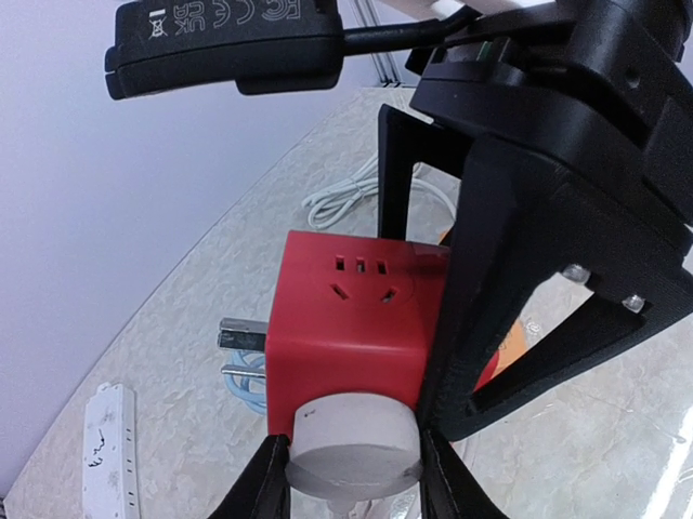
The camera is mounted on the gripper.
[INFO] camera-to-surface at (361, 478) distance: 8.3 centimeters.
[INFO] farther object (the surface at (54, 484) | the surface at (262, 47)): The surface at (54, 484).
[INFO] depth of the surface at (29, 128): 35.8 centimeters.
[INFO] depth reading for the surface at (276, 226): 54.9 centimeters.
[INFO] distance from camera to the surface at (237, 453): 33.8 centimeters.
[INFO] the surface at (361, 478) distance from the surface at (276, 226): 48.9 centimeters.
